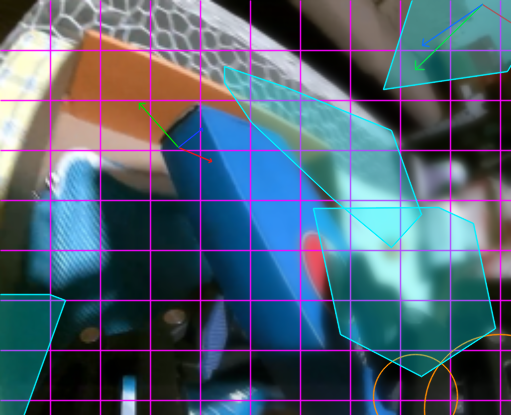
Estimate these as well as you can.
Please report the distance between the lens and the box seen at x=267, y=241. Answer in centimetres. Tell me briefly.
About 8.7 centimeters.
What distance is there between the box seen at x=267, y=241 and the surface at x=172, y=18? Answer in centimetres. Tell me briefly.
The distance is about 32.9 centimeters.
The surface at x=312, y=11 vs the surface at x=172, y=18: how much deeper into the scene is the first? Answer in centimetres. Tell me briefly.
Close to 46.1 centimeters.
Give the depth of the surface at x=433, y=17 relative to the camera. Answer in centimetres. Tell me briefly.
That's 113.6 centimeters.
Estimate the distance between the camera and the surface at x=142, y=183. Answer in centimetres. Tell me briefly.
23.3 centimeters, roughly.
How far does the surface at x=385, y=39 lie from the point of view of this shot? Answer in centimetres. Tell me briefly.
Roughly 101.3 centimeters from the viewpoint.
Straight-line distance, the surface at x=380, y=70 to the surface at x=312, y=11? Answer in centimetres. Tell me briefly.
Around 40.8 centimeters.
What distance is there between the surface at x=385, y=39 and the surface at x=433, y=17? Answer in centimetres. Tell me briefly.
About 54.3 centimeters apart.
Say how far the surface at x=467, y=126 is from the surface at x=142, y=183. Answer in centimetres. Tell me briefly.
Around 259.9 centimeters, point to point.
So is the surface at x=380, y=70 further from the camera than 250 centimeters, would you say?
No.
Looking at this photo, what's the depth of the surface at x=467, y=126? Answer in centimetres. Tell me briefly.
The camera is 192.0 centimeters from the surface at x=467, y=126.
